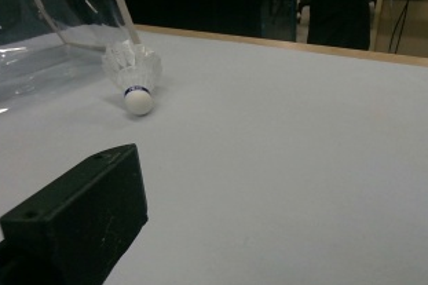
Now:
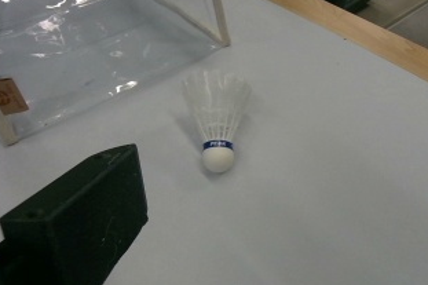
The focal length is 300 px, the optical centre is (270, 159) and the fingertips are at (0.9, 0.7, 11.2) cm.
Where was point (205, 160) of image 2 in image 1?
[128, 104]
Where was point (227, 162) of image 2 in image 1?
[147, 103]
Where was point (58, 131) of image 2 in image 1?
out of view
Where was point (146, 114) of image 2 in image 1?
[76, 101]
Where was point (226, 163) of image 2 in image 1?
[146, 103]
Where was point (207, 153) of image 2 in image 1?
[128, 98]
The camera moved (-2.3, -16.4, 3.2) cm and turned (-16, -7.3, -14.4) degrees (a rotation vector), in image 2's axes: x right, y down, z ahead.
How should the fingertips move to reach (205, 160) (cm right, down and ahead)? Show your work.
Same point in image 1: (128, 104)
Lens distortion: small
With the camera's turn undone = (128, 104) rotated by (16, 7.3, 14.4) degrees = (189, -16)
Disparity in y = -16 − 160 = -176 px
Pixels from centre = -16 − 159 = -175 px
Depth = (focal length × move down − pixels from centre × move ahead) / disparity = (300 × (-16.4) − (-175) × 3.2) / (-176) = (-4920 − (-560)) / (-176) = -4360 / (-176) = 24.8 cm
Right of the camera = (x − centre x) × depth / focal length = (205 − 270) × 24.8 / 300 = -5.4 cm
Down from the camera = (y − centre y) × depth / focal length = (160 − 159) × 24.8 / 300 = 0.1 cm
From the fingertips = (right, down, depth) − fingertips = (-5.4, 0.1, 24.8) − (0.9, 0.7, 11.2) = (-6.3, -0.6, 13.6) cm
Between the fingers? no
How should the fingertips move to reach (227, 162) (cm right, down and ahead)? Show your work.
Same point in image 1: (147, 103)
Lens distortion: small
With the camera's turn undone = (147, 103) rotated by (16, 7.3, 14.4) degrees = (208, -13)
Disparity in y = -13 − 162 = -175 px
Pixels from centre = -13 − 159 = -172 px
Depth = (focal length × move down − pixels from centre × move ahead) / disparity = (300 × (-16.4) − (-172) × 3.2) / (-175) = (-4920 − (-550.4)) / (-175) = -4369.6 / (-175) = 25.0 cm
Right of the camera = (x − centre x) × depth / focal length = (227 − 270) × 25.0 / 300 = -3.6 cm
Down from the camera = (y − centre y) × depth / focal length = (162 − 159) × 25.0 / 300 = 0.2 cm
From the fingertips = (right, down, depth) − fingertips = (-3.6, 0.2, 25.0) − (0.9, 0.7, 11.2) = (-4.5, -0.5, 13.8) cm
Between the fingers? no
